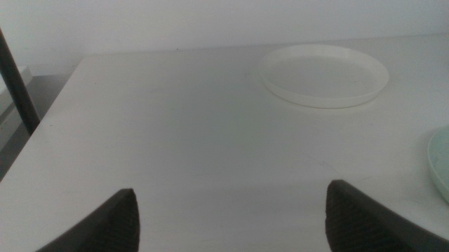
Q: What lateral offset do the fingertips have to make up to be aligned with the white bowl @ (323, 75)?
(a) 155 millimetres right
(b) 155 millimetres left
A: (a)
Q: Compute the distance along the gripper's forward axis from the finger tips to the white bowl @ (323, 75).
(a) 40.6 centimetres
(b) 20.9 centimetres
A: (a)
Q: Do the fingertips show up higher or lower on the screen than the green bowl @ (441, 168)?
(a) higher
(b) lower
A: (b)
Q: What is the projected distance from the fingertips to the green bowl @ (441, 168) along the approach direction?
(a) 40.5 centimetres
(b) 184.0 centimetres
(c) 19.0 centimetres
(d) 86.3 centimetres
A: (c)
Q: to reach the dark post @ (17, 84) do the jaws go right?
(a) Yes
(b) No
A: (b)
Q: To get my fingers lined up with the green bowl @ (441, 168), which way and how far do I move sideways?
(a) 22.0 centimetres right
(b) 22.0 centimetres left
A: (a)
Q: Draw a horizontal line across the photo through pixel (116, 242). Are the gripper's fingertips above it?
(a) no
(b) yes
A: (b)
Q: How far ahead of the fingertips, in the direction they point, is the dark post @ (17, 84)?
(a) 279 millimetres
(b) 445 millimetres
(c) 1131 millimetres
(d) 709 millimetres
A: (a)
